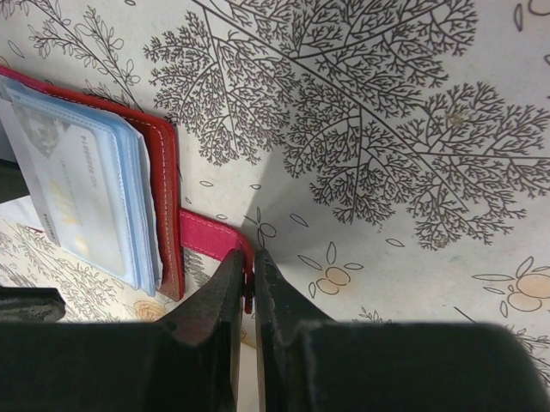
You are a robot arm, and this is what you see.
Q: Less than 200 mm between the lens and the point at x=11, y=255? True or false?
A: False
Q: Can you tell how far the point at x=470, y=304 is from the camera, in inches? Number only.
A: 5.0
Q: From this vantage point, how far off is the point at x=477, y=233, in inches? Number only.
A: 4.4
